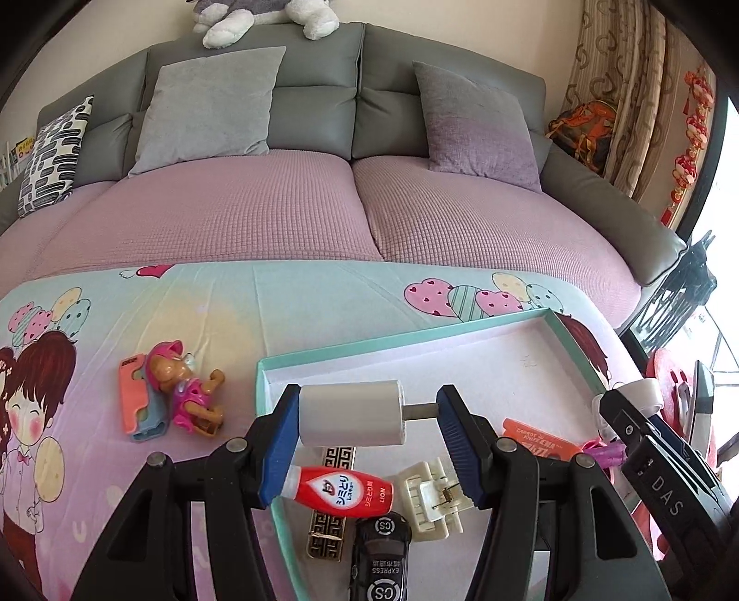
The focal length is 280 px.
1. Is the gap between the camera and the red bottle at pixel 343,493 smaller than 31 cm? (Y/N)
Y
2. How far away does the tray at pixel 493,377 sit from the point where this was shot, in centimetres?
22.9 cm
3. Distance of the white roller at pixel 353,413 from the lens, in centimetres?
11.7 cm
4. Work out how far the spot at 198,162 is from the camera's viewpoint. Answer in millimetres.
518 mm
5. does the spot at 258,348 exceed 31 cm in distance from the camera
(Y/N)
N
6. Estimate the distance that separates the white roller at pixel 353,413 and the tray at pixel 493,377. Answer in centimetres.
16.2 cm
